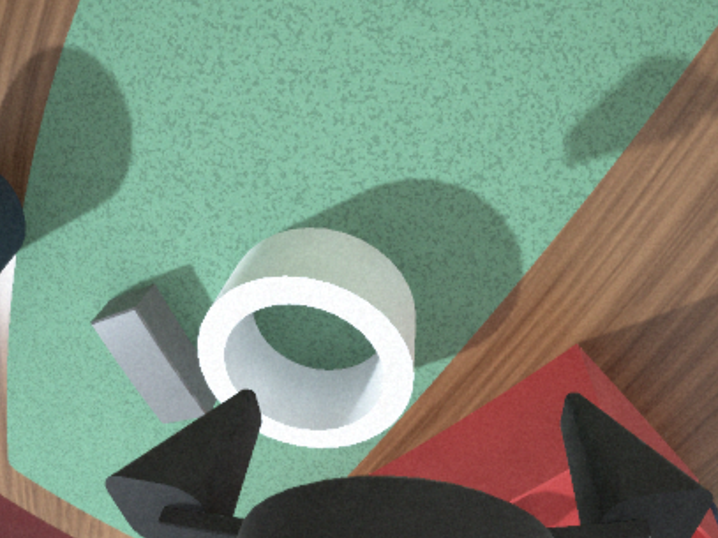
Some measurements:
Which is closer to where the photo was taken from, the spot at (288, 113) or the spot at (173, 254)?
the spot at (288, 113)
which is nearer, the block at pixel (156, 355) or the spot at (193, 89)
the spot at (193, 89)
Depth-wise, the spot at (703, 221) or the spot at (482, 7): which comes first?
the spot at (482, 7)
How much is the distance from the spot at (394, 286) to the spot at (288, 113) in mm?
93 mm
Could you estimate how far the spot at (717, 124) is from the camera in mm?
200 mm
